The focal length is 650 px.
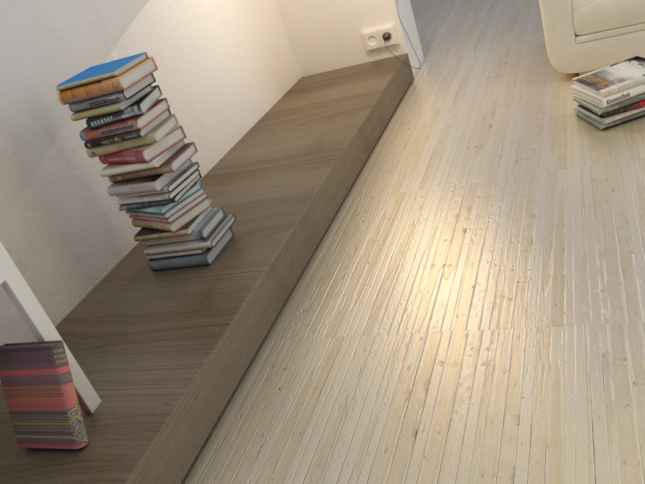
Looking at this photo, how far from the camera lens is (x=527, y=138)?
8.79ft

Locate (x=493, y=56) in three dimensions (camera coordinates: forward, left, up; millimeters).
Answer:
(3796, -1011, 1093)

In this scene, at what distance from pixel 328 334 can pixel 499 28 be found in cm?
313

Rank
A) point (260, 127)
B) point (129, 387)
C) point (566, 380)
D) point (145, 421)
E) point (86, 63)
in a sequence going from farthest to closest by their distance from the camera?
point (260, 127), point (86, 63), point (129, 387), point (145, 421), point (566, 380)

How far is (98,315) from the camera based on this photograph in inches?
85.1

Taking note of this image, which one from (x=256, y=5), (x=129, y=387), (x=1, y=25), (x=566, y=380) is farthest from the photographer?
(x=256, y=5)

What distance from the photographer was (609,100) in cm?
246

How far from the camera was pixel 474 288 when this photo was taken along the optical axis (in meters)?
1.91

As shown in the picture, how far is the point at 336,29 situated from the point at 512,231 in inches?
88.0

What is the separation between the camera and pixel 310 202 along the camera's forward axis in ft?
7.91

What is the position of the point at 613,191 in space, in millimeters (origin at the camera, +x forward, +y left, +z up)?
(2121, -964, 166)

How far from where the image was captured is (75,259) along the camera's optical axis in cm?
229

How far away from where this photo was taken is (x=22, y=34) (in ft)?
7.17

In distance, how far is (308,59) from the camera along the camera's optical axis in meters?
4.05

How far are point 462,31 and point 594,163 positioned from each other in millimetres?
2496

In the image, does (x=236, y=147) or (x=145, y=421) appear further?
(x=236, y=147)

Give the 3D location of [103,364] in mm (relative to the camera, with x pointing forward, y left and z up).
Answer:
(1884, 626, -351)

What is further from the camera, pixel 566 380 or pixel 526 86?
pixel 526 86

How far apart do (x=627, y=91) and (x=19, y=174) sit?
7.22ft

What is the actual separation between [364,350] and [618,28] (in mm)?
2056

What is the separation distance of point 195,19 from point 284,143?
2.40 ft

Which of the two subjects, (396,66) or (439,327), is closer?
(439,327)

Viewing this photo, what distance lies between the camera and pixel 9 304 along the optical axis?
6.70 ft
